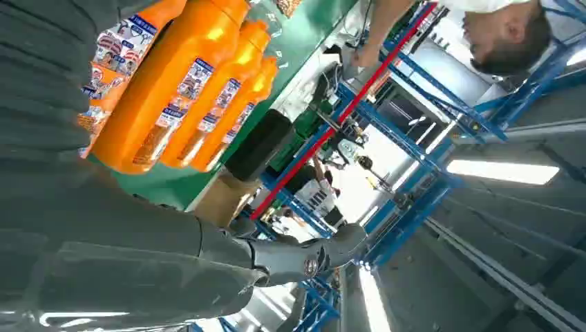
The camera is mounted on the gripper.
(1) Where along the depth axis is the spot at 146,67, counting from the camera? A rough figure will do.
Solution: Approximately 14 inches.
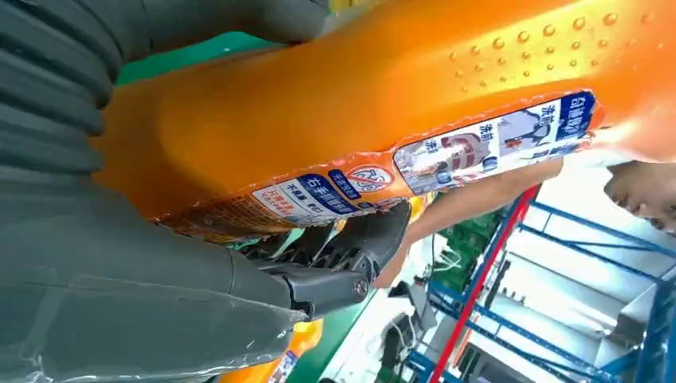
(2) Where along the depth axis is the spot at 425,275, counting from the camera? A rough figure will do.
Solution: Approximately 35 inches.
